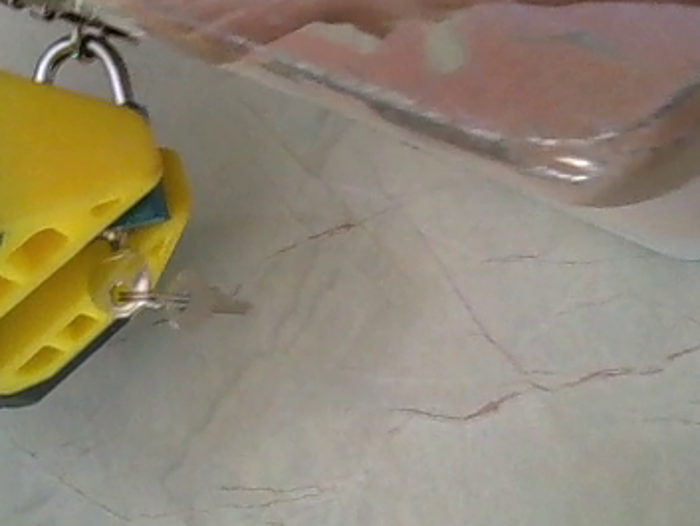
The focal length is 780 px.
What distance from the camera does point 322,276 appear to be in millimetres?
189

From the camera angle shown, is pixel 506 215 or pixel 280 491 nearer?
pixel 506 215

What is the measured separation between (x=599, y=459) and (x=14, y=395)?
4.95 inches

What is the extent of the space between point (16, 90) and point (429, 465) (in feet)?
0.37

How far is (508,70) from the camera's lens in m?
0.09

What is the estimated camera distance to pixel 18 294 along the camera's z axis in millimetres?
141

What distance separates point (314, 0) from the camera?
9.9 cm

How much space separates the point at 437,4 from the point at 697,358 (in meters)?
0.09

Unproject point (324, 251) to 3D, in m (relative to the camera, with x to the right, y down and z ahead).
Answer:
(-0.006, -0.003, 0.189)

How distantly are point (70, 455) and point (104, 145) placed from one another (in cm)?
12.3

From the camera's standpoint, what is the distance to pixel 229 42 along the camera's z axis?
0.348 ft

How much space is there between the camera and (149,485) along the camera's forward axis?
0.686 ft

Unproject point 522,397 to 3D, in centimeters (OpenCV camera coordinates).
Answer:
(3.5, 2.8, 16.1)

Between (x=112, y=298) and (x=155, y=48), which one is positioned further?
(x=155, y=48)

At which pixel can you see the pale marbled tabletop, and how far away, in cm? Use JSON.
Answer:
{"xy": [552, 403], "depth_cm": 15.8}

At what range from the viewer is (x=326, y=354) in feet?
0.61

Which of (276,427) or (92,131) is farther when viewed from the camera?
(276,427)

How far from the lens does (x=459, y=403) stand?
0.17 meters
